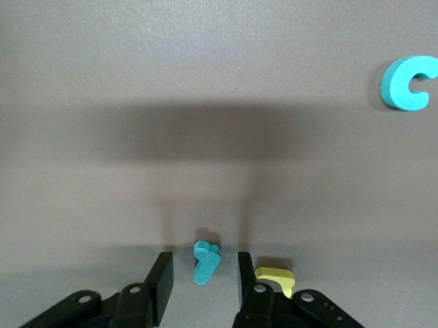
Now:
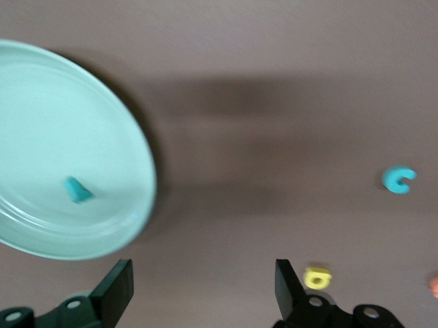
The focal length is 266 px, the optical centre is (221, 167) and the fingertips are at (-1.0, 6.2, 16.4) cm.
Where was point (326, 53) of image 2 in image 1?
out of view
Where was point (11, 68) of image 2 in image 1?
out of view
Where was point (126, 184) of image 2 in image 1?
out of view
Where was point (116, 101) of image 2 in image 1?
out of view
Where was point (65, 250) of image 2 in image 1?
out of view
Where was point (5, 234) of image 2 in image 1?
out of view
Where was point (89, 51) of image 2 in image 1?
out of view
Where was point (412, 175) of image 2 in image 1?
[433, 67]
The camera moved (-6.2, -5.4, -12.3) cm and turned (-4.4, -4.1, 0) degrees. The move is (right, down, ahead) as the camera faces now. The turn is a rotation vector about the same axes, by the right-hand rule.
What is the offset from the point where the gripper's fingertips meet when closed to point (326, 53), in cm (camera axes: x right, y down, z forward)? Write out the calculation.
In image 1: out of view, so can't triangulate
Depth ≈ 19.9 cm
Right of the camera ≈ 8.0 cm
Down from the camera ≈ -8.6 cm
From the fingertips = (right, down, depth) − fingertips = (8.0, -8.6, 19.9) − (-1.0, 6.2, 16.4) = (9.0, -14.8, 3.5) cm
Between the fingers? no
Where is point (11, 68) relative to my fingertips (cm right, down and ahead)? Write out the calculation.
In image 1: out of view, so can't triangulate
Depth ≈ 20.5 cm
Right of the camera = (x − centre x) × depth ÷ focal length = (11 − 221) × 20.5 ÷ 266 = -16.2 cm
Down from the camera = (y − centre y) × depth ÷ focal length = (68 − 167) × 20.5 ÷ 266 = -7.6 cm
From the fingertips = (right, down, depth) − fingertips = (-16.2, -7.6, 20.5) − (-1.0, 6.2, 16.4) = (-15.2, -13.8, 4.1) cm
Between the fingers? no
